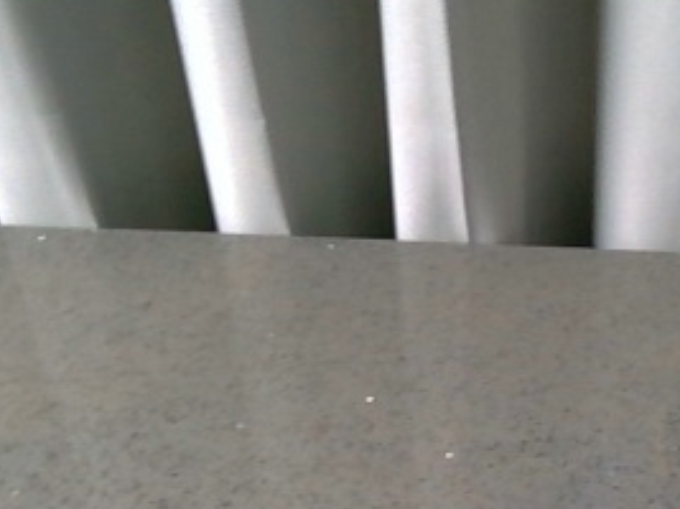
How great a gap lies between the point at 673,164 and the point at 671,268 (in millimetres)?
67

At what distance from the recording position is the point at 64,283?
25.99 inches

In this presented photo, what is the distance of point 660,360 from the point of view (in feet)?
1.74

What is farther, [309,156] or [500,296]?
[309,156]

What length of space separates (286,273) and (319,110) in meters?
0.10

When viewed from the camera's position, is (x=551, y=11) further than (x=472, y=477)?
Yes

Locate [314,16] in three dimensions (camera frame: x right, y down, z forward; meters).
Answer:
(-0.013, -0.137, 0.615)

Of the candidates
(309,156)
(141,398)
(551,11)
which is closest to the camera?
(141,398)

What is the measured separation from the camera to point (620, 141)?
1.994 ft

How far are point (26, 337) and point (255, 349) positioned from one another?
13.4 centimetres

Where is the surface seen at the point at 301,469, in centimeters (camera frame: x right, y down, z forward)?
(-1.7, 10.1, 48.1)

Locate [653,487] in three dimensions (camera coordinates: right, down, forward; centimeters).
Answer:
(14.2, 10.6, 44.3)

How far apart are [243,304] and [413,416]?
0.15 m

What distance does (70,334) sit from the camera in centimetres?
60.8

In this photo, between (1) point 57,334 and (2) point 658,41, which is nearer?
(2) point 658,41

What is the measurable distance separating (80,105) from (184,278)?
0.12m

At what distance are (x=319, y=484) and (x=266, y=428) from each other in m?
0.05

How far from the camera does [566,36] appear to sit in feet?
1.96

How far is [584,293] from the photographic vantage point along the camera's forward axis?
0.60 meters

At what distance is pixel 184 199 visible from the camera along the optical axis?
2.408 feet

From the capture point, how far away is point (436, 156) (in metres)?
0.62

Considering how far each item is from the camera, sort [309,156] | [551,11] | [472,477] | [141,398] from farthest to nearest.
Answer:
1. [309,156]
2. [551,11]
3. [141,398]
4. [472,477]

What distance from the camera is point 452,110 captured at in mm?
595
